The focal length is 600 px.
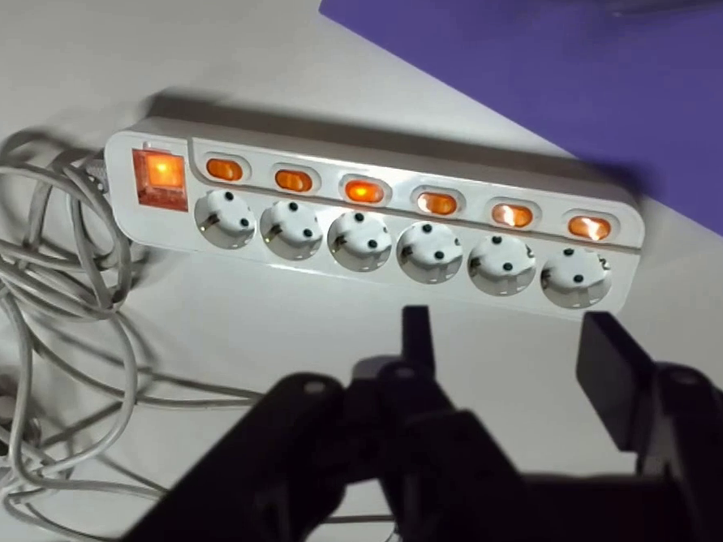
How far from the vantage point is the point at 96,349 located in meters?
0.49

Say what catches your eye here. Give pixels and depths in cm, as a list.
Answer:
- larger red-orange switch [160,177]: 35.5 cm

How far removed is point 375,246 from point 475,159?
80mm

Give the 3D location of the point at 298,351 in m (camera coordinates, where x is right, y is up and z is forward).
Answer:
(-0.047, -0.060, 0.447)

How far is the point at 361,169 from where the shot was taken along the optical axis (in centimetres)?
33.4

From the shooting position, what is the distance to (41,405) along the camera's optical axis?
53.2cm

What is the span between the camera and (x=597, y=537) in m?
0.08

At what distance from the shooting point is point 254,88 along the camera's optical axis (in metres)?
0.36

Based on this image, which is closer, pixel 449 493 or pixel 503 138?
pixel 449 493

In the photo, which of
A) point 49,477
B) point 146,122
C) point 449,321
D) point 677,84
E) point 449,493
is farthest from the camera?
point 49,477

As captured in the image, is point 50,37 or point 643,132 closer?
point 643,132

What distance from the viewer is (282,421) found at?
10.7 cm

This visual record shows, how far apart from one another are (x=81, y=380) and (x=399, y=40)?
34.8 cm

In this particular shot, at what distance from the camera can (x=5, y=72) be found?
0.40 metres

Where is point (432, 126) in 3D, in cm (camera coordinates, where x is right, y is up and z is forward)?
(4.2, 8.5, 34.9)

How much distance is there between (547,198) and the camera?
0.32 metres

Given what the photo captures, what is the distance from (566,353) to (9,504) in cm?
55.3

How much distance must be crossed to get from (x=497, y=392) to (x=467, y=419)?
0.34 m
